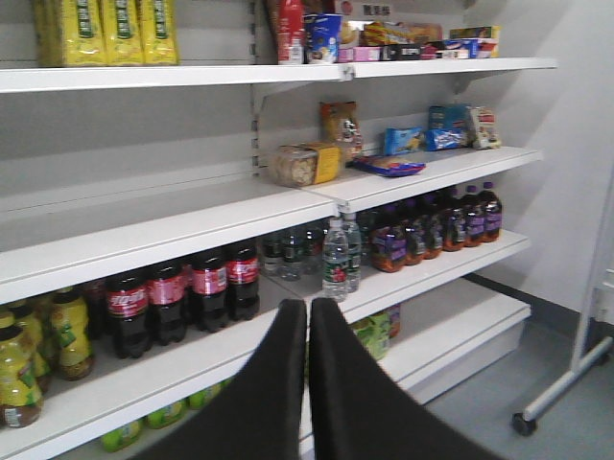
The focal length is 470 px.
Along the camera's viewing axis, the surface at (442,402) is 1.477 metres out.
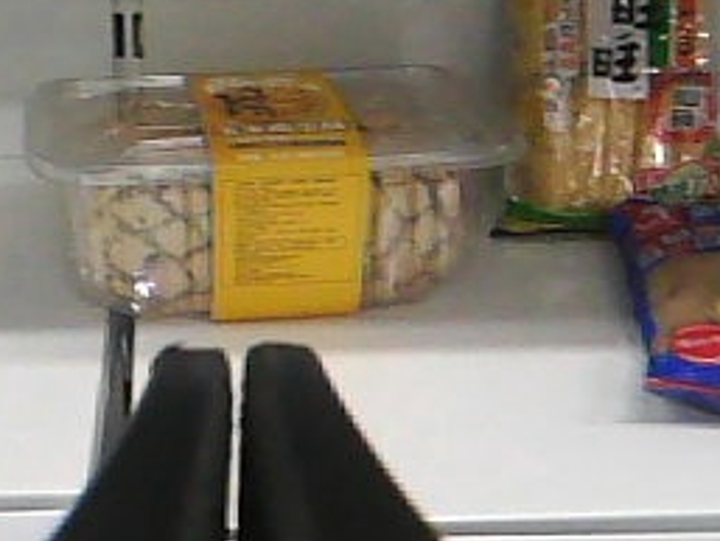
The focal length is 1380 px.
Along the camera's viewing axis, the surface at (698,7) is 0.763 metres out.
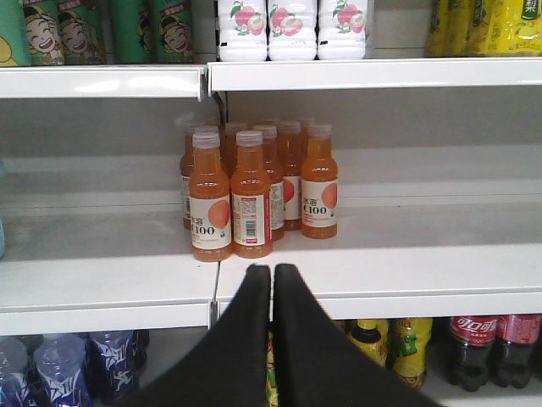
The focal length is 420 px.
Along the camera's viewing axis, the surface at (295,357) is 0.073 metres out.
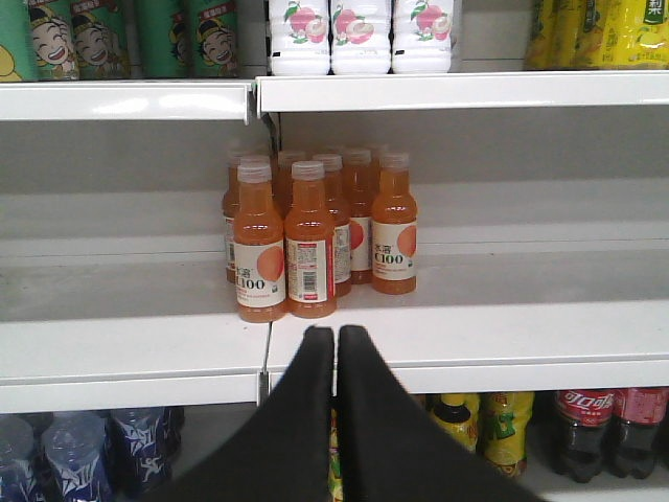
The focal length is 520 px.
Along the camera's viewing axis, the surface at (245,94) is 0.455 metres out.
